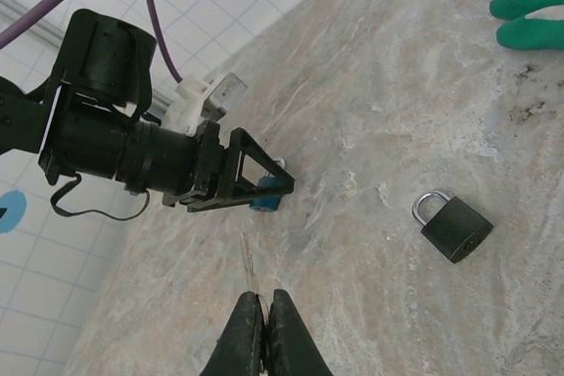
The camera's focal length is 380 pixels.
The depth of the black padlock is 230 mm.
As the crow flies, the green glove near x=528, y=6 to the black padlock near x=452, y=227 is 156 mm.
A grasp on the black padlock requires a jaw opening of about 31 mm.
